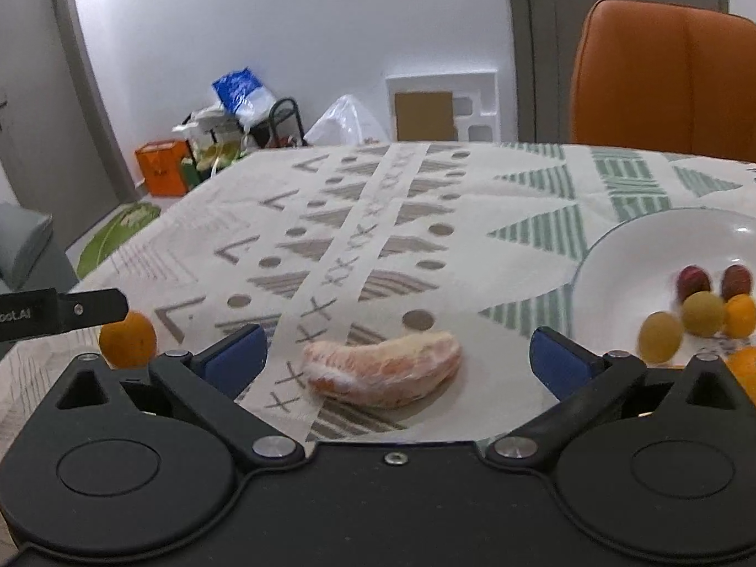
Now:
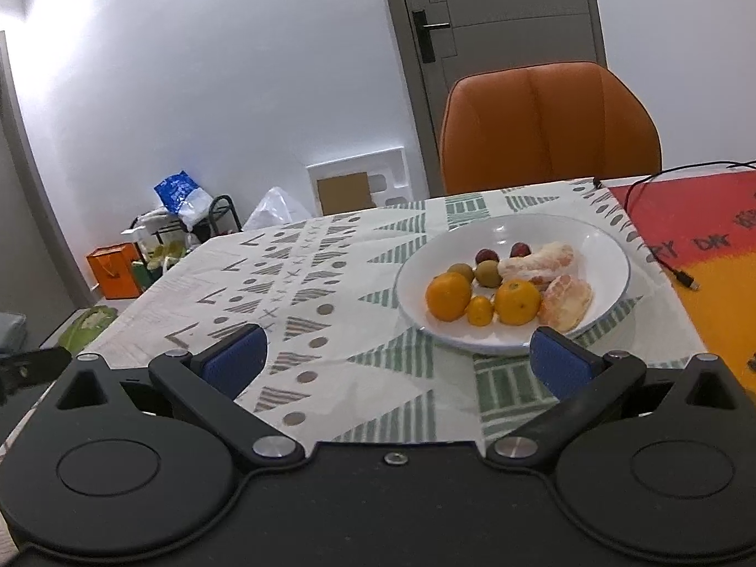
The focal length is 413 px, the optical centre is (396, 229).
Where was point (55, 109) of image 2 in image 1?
[114, 0]
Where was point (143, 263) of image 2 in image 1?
[193, 162]
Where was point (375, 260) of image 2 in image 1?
[501, 235]
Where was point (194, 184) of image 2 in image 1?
[258, 83]
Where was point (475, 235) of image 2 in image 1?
[673, 233]
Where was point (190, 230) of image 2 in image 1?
[247, 131]
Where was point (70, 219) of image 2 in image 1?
[121, 112]
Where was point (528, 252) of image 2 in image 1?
[748, 282]
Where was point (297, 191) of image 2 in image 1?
[371, 102]
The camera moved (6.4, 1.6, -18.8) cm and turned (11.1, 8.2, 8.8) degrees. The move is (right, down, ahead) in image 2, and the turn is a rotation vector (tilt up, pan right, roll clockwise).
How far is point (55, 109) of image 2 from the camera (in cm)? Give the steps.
Same point in image 1: (114, 0)
Lens distortion: too large to triangulate
Depth by eye ≈ 193.6 cm
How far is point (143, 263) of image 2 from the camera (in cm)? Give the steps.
Same point in image 1: (193, 162)
Lens distortion: too large to triangulate
Depth by eye ≈ 205.9 cm
